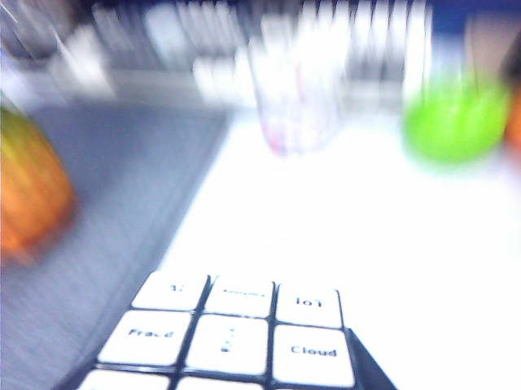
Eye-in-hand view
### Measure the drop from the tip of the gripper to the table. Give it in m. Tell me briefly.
The drop is 0.151 m.

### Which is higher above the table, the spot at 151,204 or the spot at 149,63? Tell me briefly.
The spot at 149,63 is higher.

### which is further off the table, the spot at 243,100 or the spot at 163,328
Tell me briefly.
The spot at 163,328 is higher.

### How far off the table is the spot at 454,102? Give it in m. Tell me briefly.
Its height is 0.066 m.

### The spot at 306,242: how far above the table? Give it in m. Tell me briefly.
It's 0.000 m up.

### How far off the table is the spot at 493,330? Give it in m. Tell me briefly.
It's 0.000 m up.

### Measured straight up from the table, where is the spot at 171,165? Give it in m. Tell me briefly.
It's 0.021 m up.

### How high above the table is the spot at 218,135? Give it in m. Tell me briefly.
Its height is 0.021 m.

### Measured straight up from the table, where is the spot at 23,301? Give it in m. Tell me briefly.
It's 0.021 m up.

